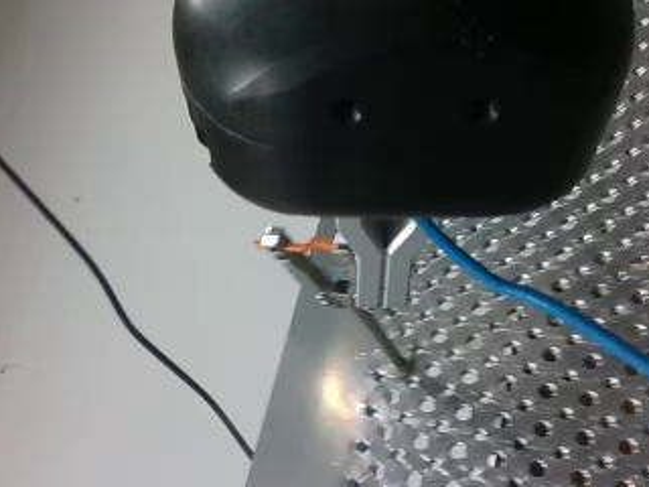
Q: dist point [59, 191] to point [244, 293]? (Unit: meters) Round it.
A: 0.56 m
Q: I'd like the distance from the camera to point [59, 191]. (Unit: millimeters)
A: 1449 mm
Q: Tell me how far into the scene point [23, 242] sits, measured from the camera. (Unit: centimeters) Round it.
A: 143 cm
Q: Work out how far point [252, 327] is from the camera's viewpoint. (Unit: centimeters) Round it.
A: 118 cm
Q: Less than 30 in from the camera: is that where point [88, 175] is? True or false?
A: false
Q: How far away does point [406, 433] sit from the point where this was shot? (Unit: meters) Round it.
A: 0.33 m
